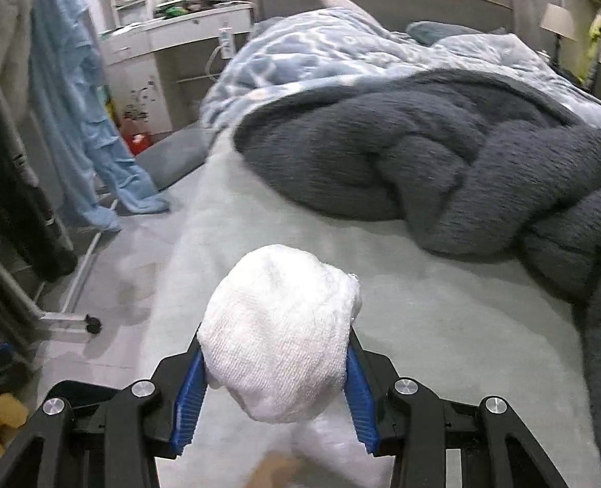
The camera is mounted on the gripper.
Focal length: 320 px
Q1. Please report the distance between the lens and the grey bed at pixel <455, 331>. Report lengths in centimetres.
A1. Around 24.0 cm.

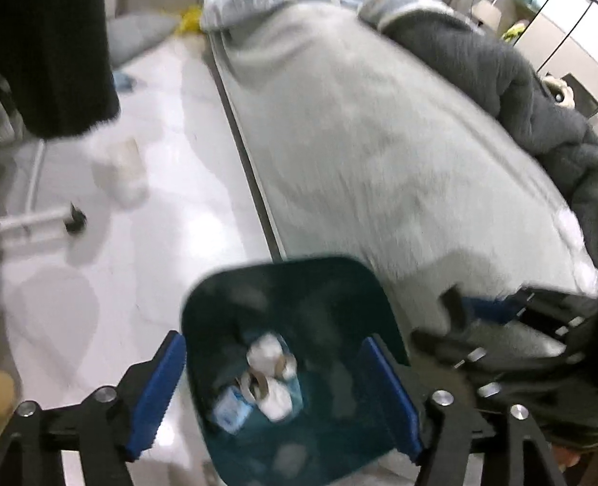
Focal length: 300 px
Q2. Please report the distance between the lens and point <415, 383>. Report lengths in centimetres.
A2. Around 8.2 cm.

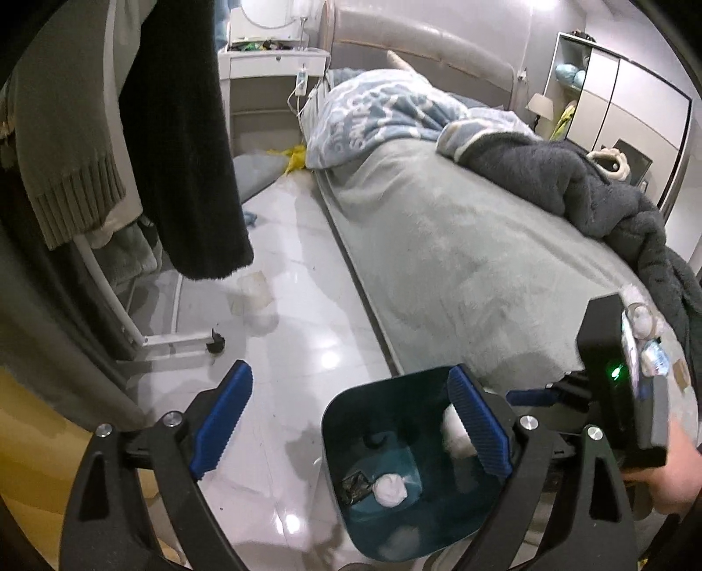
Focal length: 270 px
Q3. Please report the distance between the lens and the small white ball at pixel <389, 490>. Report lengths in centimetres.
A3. Around 40.5 cm.

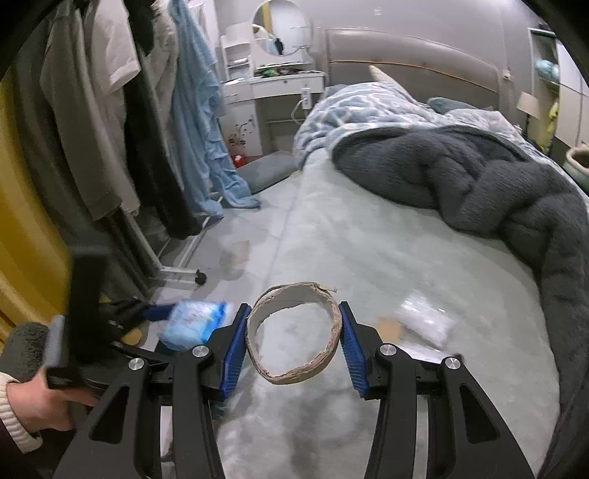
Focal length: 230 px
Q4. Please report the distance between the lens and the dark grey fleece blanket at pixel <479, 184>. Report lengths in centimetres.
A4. Around 27.2 cm.

